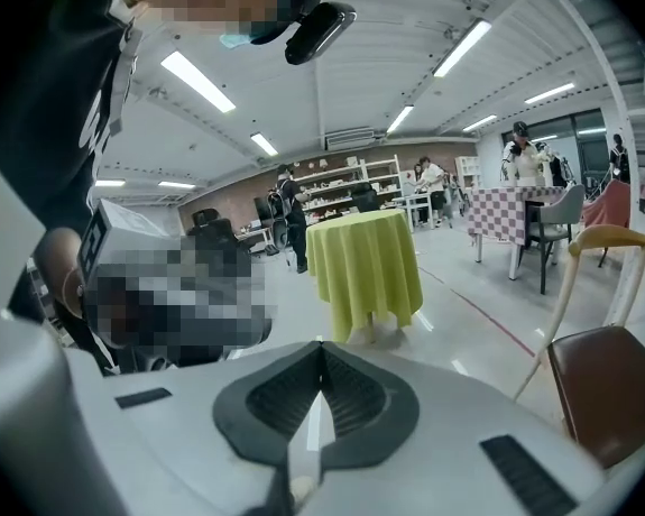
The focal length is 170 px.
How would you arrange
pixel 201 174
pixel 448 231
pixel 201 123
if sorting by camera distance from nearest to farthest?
pixel 201 123
pixel 448 231
pixel 201 174

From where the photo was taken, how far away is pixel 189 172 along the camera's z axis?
361.1cm

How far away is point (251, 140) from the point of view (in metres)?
3.341

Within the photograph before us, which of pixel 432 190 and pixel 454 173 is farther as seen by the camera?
pixel 454 173

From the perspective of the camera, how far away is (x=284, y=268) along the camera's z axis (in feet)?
9.896

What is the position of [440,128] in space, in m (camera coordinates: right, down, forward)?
(3.609, -3.993, 3.805)

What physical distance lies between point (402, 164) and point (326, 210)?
2666 millimetres

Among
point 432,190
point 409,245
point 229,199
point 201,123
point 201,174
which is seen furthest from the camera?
point 229,199

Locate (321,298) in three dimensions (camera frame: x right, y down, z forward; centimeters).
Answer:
(-0.7, 24.4, 98.9)

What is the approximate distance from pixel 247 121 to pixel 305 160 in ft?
7.255

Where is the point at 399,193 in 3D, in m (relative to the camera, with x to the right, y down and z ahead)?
(2.206, -1.847, 4.418)

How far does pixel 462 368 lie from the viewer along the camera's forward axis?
0.586 metres

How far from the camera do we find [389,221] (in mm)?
758

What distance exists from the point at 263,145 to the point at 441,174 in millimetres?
3981

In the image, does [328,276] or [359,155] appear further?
[359,155]

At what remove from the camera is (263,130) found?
3.071 metres

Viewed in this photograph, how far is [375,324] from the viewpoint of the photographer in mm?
1100

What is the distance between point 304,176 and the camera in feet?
15.007

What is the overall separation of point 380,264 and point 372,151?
4.920 metres

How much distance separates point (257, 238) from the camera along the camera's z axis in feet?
17.359

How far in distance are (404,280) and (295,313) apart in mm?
1034

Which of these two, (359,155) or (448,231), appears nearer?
(448,231)

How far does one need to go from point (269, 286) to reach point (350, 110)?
151.68 inches
